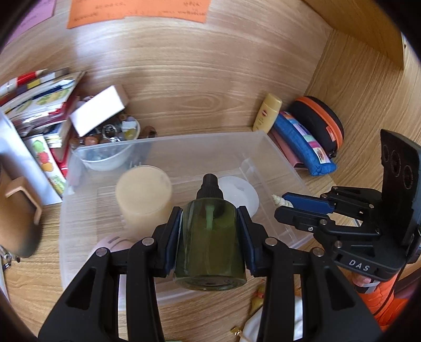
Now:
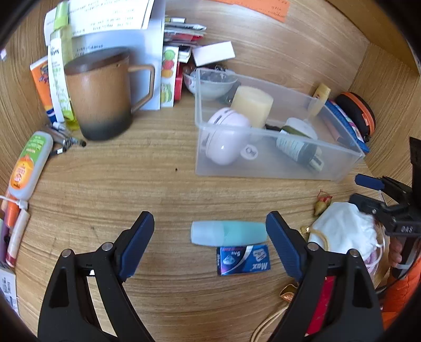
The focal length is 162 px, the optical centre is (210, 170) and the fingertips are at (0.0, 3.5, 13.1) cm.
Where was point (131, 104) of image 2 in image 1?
[31, 212]
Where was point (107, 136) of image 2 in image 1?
[29, 254]
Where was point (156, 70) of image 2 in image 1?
[34, 173]
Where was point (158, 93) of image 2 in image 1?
[51, 189]
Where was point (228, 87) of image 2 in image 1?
[125, 154]
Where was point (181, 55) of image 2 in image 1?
[52, 140]
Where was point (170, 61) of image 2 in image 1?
[43, 152]
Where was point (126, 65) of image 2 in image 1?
[4, 185]
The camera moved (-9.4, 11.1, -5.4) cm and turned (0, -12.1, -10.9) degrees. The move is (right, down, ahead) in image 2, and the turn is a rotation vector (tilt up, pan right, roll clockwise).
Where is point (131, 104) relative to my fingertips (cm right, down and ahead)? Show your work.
In image 1: (31, 212)
Lens distortion: too large to triangulate
Depth by eye ≈ 21.5 cm
Right of the camera ≈ -12.2 cm
Down from the camera ≈ -10.3 cm
From the fingertips = (right, down, depth) − fingertips = (-12.2, -10.3, 21.5) − (0.0, 3.5, 13.1) = (-12.2, -13.8, 8.4) cm
Between the fingers? no
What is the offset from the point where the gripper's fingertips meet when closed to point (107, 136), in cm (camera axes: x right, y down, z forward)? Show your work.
In image 1: (29, 254)
Lens distortion: too large to triangulate
Depth by eye ≈ 18.5 cm
Right of the camera ≈ -14.0 cm
Down from the camera ≈ -4.6 cm
From the fingertips = (right, down, depth) − fingertips = (-14.0, -4.6, 18.5) − (0.0, 3.5, 13.1) = (-14.0, -8.1, 5.4) cm
Between the fingers? no
